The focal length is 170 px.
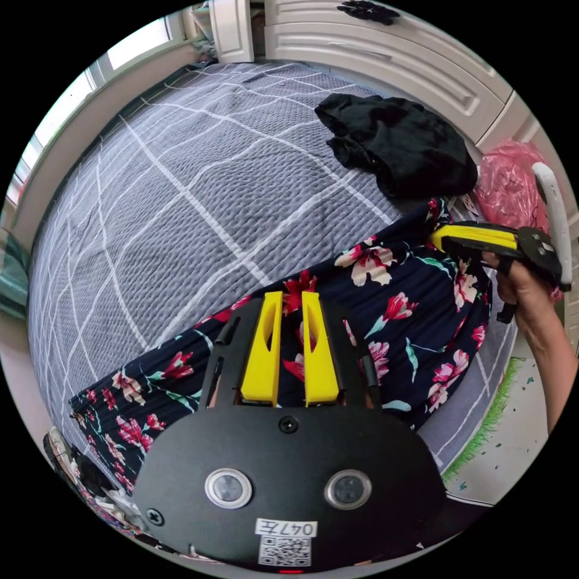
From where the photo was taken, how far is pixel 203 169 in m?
0.211

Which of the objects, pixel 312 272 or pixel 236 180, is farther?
pixel 236 180

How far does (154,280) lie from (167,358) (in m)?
0.108

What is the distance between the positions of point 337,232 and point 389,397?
20.4 centimetres

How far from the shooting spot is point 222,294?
0.606 ft

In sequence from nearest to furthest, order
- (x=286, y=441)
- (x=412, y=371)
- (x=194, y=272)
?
(x=286, y=441)
(x=412, y=371)
(x=194, y=272)

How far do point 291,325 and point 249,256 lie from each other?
3.67 inches

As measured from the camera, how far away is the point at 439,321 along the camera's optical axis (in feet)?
0.511

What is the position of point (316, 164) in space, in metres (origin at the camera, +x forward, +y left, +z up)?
(0.216, -0.038, 0.200)

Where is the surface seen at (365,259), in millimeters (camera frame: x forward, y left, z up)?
(173, -80, 39)

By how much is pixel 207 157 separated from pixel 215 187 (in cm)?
8.9

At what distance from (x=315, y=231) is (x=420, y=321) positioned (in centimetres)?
16.3

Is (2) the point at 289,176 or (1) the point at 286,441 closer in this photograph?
(1) the point at 286,441

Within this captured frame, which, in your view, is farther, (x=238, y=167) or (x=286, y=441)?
(x=238, y=167)

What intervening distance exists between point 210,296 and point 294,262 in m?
0.106

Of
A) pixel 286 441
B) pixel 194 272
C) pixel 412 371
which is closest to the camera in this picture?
pixel 286 441

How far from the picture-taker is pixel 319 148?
0.734ft

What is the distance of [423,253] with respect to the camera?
0.577 ft

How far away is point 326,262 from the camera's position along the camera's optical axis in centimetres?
17.0

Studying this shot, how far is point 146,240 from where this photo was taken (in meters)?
0.192

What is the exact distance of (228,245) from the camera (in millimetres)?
193

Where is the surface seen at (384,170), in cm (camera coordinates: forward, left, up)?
(18.1, -13.1, 17.6)

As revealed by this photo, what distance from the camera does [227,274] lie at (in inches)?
7.41
